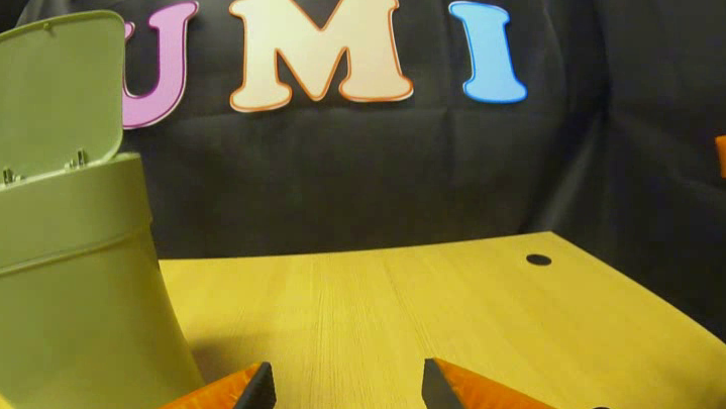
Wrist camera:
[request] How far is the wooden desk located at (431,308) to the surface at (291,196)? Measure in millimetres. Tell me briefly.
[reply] Looks like 357 millimeters.
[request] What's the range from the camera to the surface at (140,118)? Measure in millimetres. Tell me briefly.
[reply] Its depth is about 518 millimeters.
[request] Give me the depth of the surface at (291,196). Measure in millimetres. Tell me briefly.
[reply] Roughly 621 millimeters.
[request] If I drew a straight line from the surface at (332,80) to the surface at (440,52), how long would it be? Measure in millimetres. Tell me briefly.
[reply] About 232 millimeters.
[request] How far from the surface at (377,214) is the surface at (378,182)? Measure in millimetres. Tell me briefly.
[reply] Around 77 millimeters.
